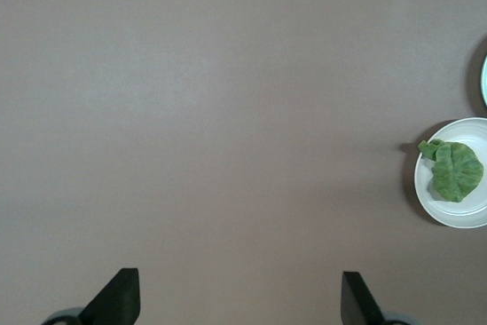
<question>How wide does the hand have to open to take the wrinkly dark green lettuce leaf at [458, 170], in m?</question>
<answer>0.076 m or so.</answer>
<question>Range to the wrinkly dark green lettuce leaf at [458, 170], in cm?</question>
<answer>It's about 59.6 cm away.</answer>
